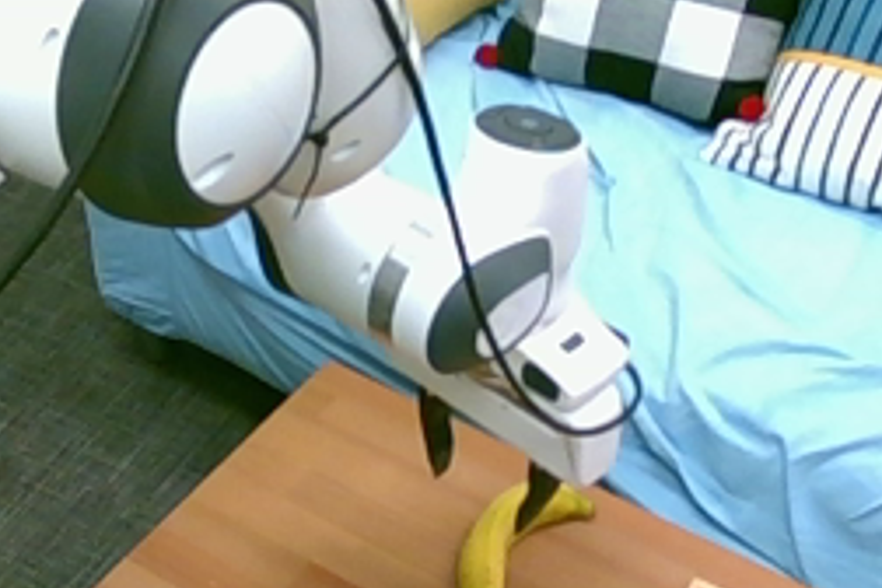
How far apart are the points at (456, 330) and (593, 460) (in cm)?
19.5
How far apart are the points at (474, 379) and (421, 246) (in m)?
0.203
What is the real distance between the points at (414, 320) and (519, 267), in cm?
7.1
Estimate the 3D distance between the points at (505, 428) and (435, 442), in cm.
10.4
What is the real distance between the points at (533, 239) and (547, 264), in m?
0.018
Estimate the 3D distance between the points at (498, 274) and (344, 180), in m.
0.200
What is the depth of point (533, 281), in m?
0.866
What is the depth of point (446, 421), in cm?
110.8
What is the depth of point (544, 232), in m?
0.883
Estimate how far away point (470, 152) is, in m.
0.883
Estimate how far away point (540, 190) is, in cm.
86.9
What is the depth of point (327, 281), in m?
0.892
